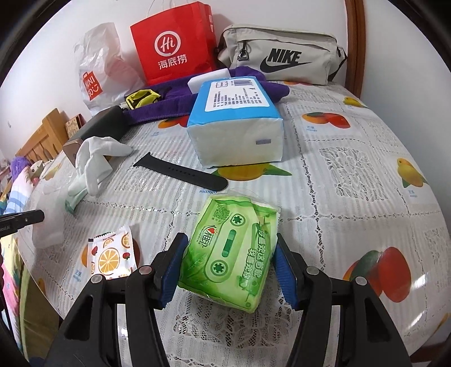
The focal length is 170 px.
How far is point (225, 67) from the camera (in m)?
0.435
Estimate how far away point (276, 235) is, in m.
0.107
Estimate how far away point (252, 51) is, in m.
0.344
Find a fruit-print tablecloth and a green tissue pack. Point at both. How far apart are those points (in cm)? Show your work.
Fruit-print tablecloth: at (352, 175), depth ≈ 15.4 cm
Green tissue pack: at (230, 251), depth ≈ 9.6 cm
Difference across the image ≈ 14.3 cm
Depth difference = 15.4 - 9.6 = 5.8 cm
Distance = √(difference across the image² + depth difference²) = √(14.3² + 5.8²) = 15.4 cm
